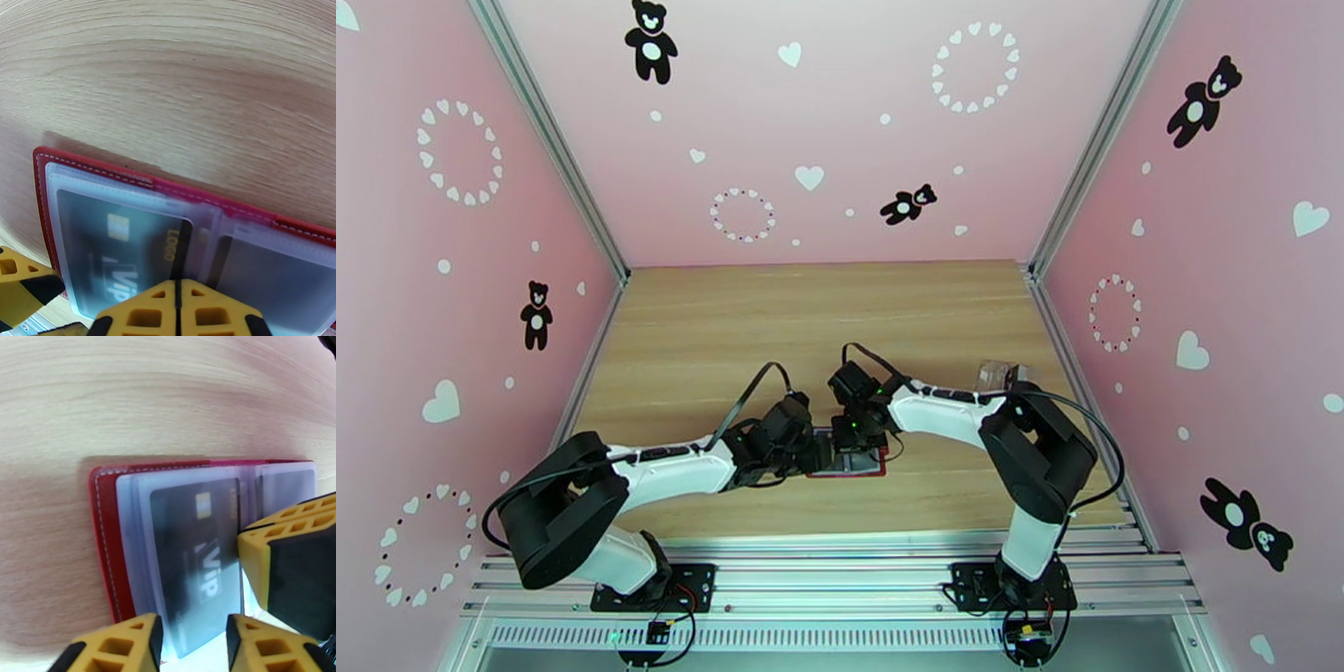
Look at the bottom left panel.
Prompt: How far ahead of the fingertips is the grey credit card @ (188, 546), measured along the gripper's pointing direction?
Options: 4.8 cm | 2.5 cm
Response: 2.5 cm

